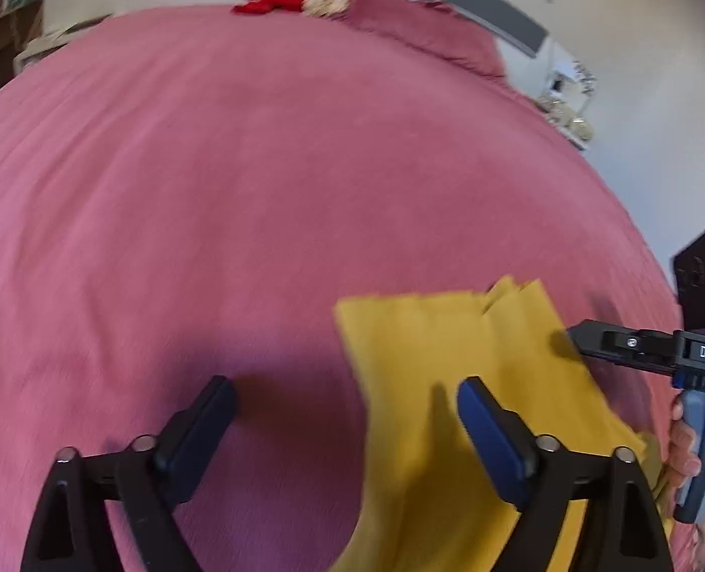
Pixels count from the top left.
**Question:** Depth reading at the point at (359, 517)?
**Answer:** 0.107 meters.

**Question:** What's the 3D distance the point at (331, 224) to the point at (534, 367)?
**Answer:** 0.152 meters.

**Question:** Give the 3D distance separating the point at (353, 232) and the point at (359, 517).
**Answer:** 0.161 meters.

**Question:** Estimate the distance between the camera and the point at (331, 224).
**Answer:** 0.197 meters.

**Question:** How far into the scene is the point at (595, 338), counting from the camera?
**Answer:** 0.143 meters.

